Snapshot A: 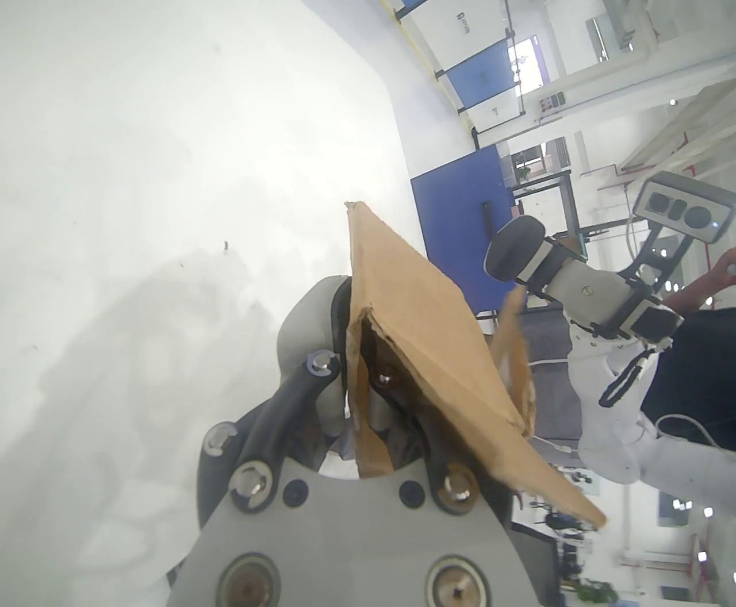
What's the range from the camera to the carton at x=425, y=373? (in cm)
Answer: 7.5
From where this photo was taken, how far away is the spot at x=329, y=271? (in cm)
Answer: 35.7
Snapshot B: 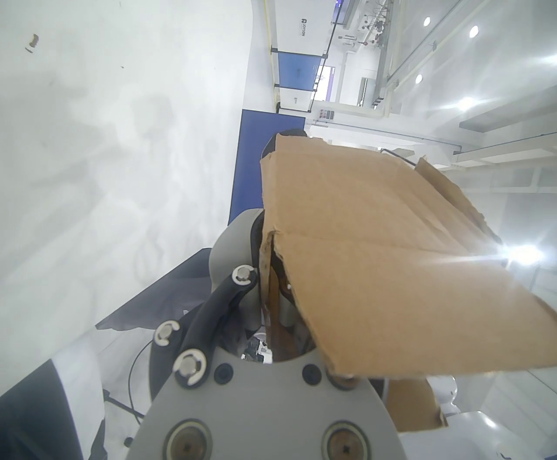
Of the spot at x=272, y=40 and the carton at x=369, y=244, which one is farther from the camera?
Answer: spot at x=272, y=40
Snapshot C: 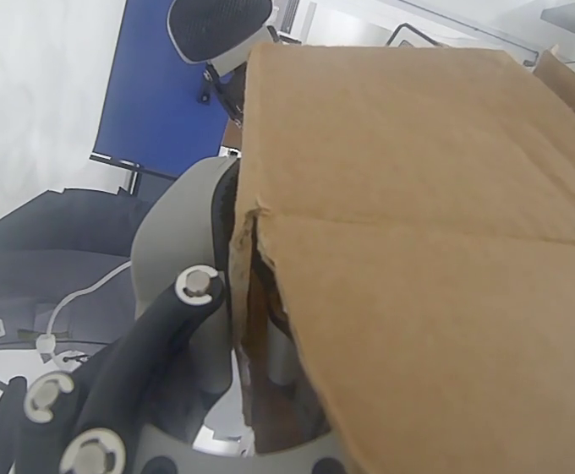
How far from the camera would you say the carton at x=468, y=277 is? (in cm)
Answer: 8.7
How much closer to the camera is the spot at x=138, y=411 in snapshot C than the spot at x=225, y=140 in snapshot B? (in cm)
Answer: 41.7
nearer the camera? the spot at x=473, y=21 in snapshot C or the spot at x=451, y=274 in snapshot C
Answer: spot at x=451, y=274 in snapshot C
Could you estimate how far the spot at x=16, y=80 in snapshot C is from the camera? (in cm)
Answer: 28.8
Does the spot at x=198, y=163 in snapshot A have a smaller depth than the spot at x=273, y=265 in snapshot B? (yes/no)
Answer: no
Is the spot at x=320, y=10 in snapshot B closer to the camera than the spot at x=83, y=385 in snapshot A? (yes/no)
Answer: no
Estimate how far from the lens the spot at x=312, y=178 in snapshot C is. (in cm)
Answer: 10.1
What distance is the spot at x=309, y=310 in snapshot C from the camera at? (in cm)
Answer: 7.9
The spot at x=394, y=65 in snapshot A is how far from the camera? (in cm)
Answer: 272.3
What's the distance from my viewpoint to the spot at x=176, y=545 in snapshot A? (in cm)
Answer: 17.3
